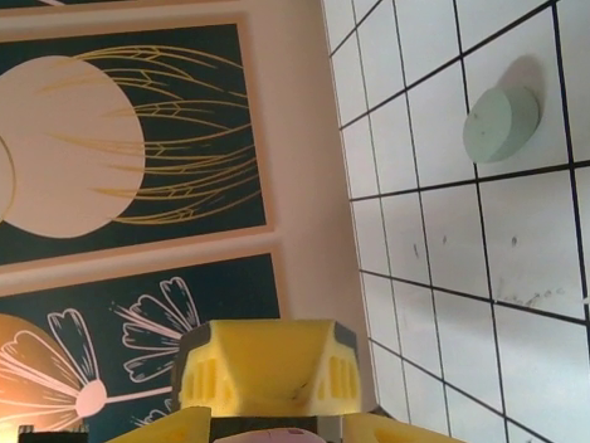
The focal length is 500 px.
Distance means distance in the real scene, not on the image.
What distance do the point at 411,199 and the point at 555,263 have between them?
0.664ft

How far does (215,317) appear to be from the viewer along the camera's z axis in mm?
744

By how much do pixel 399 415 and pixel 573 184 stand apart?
43.6 cm

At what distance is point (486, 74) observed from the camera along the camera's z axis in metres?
0.383

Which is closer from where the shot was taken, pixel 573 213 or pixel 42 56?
pixel 573 213

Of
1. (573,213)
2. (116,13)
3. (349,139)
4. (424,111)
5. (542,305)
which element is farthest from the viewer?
(116,13)

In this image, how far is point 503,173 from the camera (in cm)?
37.8

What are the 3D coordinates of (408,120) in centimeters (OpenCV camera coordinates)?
(11.4, -10.2, 51.3)

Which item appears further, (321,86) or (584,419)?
(321,86)

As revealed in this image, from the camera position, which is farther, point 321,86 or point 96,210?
point 321,86

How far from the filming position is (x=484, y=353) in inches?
17.04

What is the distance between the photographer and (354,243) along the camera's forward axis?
723 mm

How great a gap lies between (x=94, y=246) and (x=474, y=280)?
0.524 m

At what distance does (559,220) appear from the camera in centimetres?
33.0

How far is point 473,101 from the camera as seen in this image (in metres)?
0.403

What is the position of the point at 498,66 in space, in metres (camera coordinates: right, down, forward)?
(0.146, -0.111, 0.368)

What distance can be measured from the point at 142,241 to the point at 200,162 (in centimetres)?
14.4

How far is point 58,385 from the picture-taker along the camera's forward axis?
27.19 inches

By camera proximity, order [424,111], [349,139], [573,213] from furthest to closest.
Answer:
[349,139] > [424,111] > [573,213]

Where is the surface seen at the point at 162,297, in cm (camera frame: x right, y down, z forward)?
(-19.7, 11.4, 72.8)

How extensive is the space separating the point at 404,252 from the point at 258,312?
285 millimetres

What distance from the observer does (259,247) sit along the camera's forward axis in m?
0.761

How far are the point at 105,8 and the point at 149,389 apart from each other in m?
0.562
